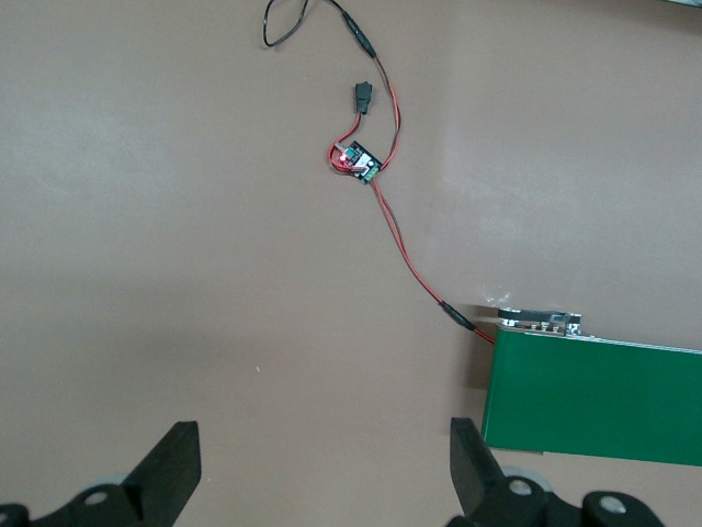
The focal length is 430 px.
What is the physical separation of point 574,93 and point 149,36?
561 mm

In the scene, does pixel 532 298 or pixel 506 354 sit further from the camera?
pixel 532 298

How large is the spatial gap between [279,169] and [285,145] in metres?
0.033

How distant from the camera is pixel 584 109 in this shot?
0.572m

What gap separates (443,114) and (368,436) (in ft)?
1.484

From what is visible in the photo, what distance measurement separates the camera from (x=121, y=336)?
56.7 cm

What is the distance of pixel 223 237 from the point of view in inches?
22.15

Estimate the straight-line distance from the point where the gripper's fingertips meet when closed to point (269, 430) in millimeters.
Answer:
467

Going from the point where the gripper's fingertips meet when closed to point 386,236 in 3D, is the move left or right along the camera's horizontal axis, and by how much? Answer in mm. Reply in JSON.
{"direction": "right", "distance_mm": 54}

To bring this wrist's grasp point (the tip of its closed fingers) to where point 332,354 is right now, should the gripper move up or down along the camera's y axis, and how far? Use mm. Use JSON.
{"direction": "down", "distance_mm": 55}

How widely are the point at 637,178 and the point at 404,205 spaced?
1.079ft

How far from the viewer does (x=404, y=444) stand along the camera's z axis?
600 mm

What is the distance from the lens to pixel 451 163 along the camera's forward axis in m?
0.569

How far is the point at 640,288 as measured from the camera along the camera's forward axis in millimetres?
598

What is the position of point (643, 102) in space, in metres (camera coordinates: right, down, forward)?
(0.394, -0.226, 0.575)

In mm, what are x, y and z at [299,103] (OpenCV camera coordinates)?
(-71, -214, 552)

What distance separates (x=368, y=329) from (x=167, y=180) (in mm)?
331

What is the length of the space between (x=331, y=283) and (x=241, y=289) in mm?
121

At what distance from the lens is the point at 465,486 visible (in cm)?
13.0

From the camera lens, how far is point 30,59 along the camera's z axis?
1.743 feet

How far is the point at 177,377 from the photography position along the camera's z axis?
0.575m

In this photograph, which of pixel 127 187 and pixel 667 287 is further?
pixel 667 287

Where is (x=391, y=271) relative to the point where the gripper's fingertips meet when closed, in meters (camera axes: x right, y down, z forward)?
(0.060, -0.058, 0.414)

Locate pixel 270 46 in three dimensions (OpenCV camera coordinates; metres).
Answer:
(-0.108, -0.286, 0.544)
